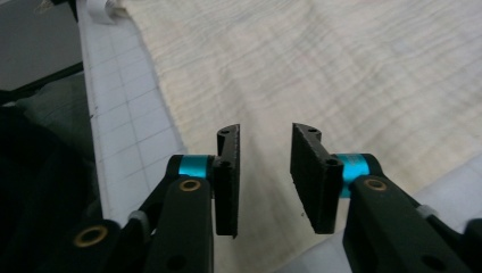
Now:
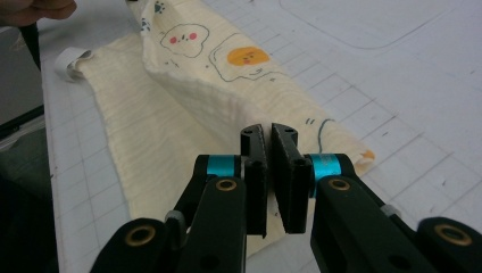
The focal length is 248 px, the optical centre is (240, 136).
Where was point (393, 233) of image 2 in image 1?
on the gripper
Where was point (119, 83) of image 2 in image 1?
[168, 22]
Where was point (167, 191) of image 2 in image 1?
hidden
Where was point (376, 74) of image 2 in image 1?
out of view
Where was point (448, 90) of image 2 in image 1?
out of view
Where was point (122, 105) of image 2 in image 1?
[172, 44]
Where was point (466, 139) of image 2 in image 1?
out of view
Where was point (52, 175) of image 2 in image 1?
[92, 116]
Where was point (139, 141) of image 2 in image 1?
[195, 83]
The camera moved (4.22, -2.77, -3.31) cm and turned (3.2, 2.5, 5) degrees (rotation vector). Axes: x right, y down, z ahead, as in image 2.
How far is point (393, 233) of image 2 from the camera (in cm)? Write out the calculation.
Match in image 1: it moves with the camera, so can't triangulate
Estimated depth ≈ 5.2 cm
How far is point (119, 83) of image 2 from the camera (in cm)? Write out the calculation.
Match in image 1: (168, 22)
Lens distortion: small
Without the rotation = (168, 22) rotated by (-3.2, -2.5, -5) degrees = (149, 44)
Disparity in y = 44 − 83 = -39 px
Pixels from centre = 44 − 136 = -92 px
Depth = (focal length × move down − pixels from centre × move ahead) / disparity = (248 × (-2.77) − (-92) × (-3.31)) / (-39) = (-686.96 − 304.52) / (-39) = -991.48 / (-39) = 25.4 cm
